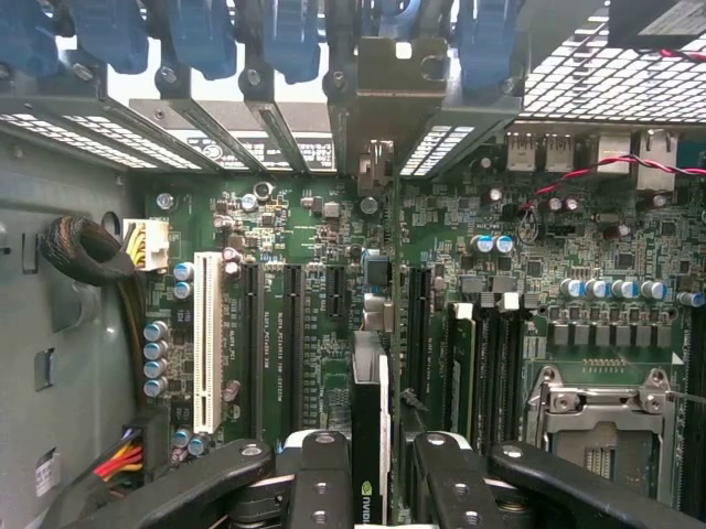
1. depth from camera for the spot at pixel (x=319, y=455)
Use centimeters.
9.8
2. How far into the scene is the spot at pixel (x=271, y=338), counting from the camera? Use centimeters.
21.6
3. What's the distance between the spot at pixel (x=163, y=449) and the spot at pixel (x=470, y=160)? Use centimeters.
20.2
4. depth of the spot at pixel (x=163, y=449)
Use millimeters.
206
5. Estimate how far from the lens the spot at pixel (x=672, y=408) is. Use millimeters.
218
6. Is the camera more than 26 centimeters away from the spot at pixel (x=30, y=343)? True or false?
false
